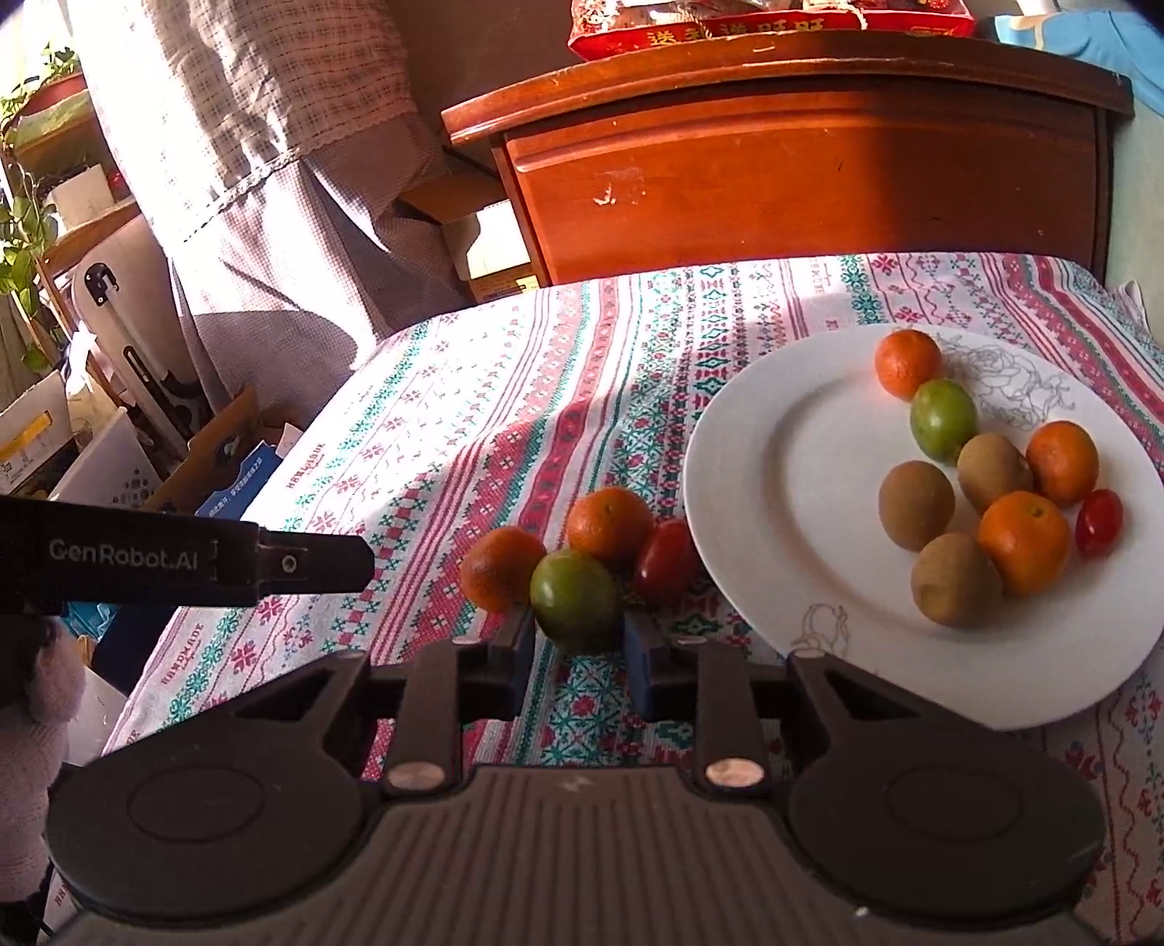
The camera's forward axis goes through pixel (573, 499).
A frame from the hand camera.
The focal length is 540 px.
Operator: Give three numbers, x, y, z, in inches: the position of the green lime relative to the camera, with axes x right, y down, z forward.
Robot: 0.0, 1.1, 5.5
